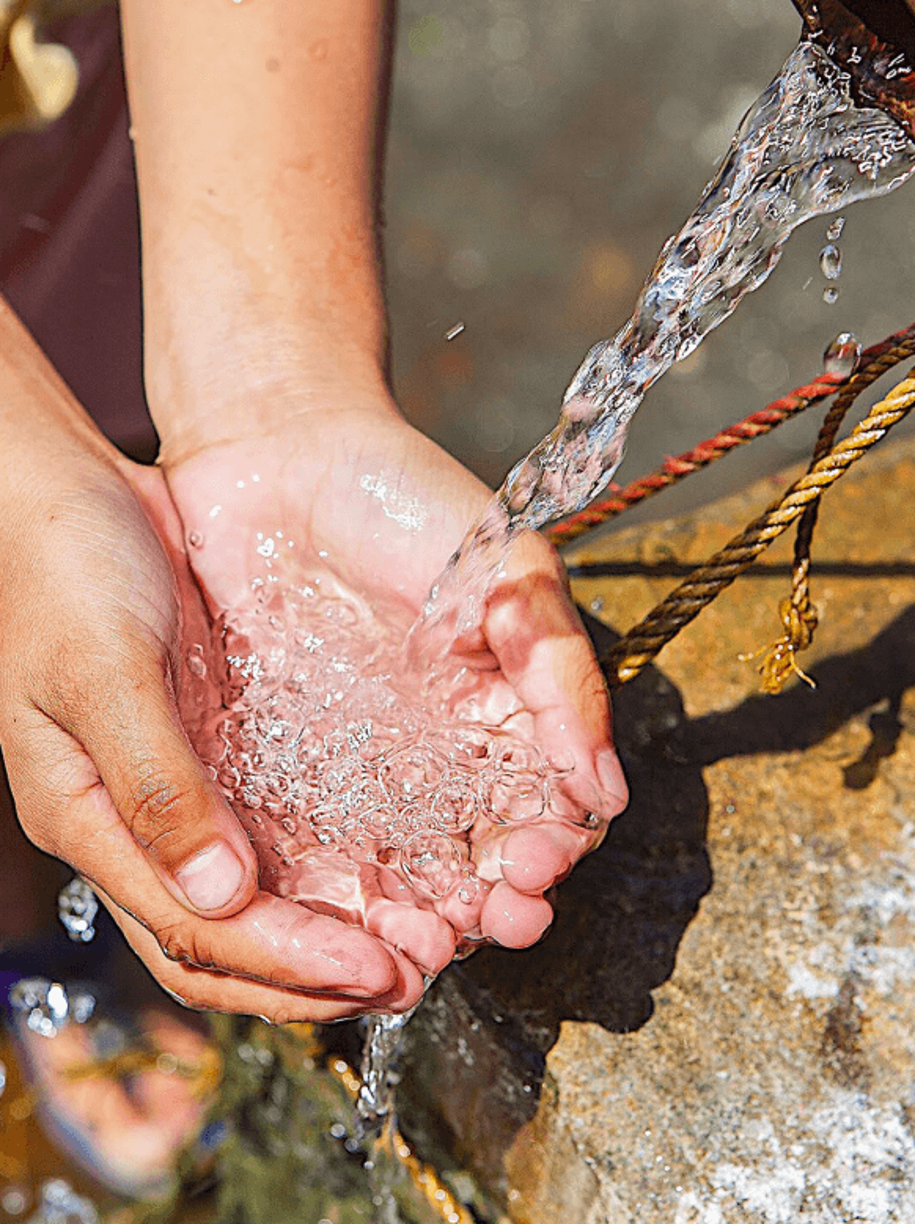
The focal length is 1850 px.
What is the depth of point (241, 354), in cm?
69.1
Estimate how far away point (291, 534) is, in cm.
65.9
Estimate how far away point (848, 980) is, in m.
0.632
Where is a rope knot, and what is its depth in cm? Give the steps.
Pixel: (788, 644)
Edge pixels: (771, 693), (805, 592)
Size in pixels = √((805 - 771)² + (693 - 592)²) = 107 px
True size ≈ 3.5 cm
Depth = focal length · true size / size in pixels = 1850 · 3.5 / 107 = 60.5 cm
